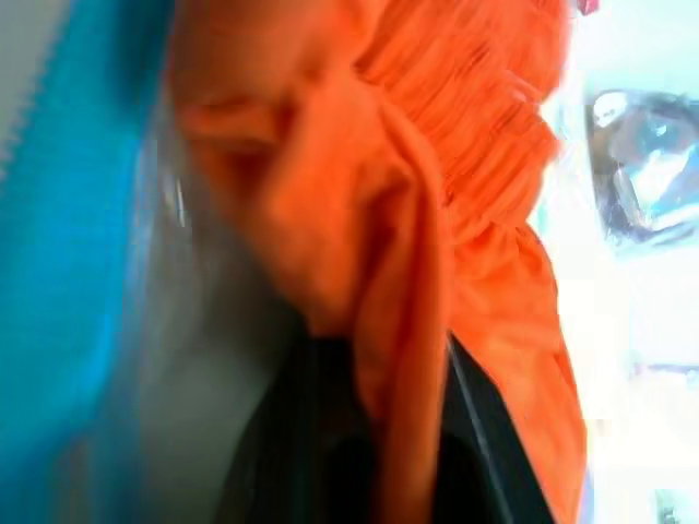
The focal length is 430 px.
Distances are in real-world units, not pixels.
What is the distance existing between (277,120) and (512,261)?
8.4 centimetres

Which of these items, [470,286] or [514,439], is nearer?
[514,439]

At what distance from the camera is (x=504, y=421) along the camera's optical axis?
6.3 cm

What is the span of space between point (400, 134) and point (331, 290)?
0.026 m

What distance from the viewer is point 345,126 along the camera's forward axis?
0.061 m

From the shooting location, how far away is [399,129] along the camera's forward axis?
0.066 m

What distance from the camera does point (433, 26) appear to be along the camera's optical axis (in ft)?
0.289

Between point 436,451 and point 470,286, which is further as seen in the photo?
point 470,286

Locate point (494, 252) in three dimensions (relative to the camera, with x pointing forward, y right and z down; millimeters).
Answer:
(114, 40, -2)

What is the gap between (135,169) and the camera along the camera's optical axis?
0.237 feet

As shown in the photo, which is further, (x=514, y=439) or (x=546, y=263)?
(x=546, y=263)

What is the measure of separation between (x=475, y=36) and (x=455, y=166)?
0.098 feet

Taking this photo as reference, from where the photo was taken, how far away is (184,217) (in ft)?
0.241

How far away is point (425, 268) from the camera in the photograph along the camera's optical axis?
2.43 inches

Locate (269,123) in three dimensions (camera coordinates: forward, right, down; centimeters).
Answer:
(6.0, -1.0, -1.9)

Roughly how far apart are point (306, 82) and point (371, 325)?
0.117 feet

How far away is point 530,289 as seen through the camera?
12.3 cm
